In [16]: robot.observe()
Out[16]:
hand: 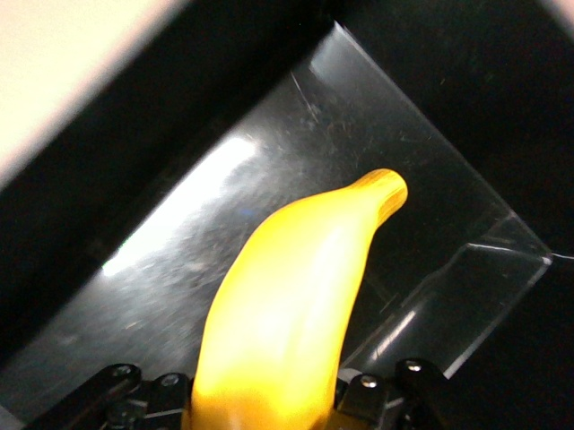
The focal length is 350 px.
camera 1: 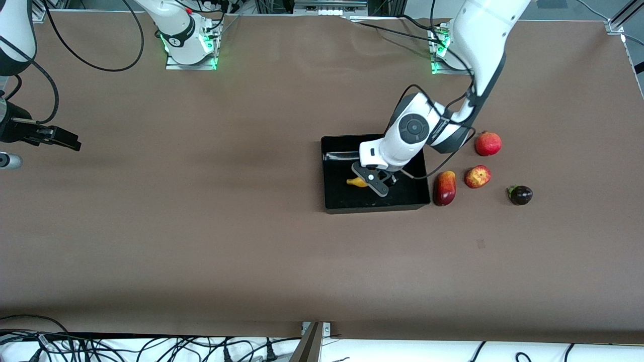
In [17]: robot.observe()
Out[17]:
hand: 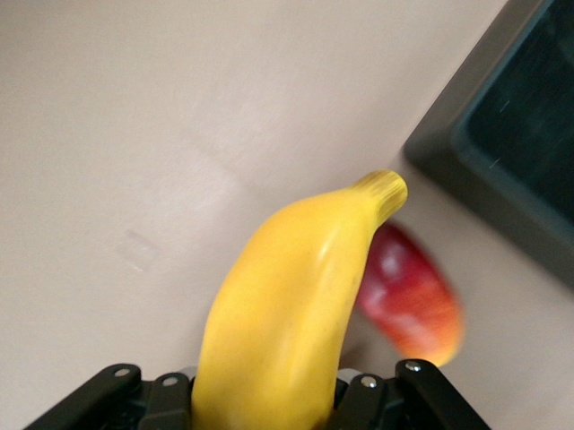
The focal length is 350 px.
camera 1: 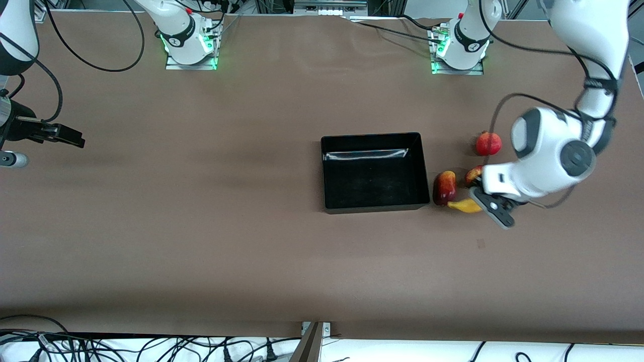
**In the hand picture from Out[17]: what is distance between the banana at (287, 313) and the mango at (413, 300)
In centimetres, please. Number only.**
15.9

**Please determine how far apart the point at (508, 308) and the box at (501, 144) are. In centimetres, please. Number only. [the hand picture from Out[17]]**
14.1

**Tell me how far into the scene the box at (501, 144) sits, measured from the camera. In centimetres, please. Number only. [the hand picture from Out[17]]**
28.5

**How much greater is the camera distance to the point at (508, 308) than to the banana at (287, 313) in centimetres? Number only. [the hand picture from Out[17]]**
19.6

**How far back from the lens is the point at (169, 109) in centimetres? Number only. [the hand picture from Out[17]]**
26.5

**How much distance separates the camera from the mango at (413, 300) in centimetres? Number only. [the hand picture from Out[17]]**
23.5

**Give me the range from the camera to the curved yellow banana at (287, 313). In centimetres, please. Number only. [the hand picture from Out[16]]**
10.4

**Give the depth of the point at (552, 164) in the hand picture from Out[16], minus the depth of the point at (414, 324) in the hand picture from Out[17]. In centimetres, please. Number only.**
-6.8

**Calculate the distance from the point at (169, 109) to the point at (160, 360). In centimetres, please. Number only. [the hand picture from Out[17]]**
19.8

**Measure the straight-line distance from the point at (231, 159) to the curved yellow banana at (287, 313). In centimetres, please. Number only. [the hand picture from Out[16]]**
12.4

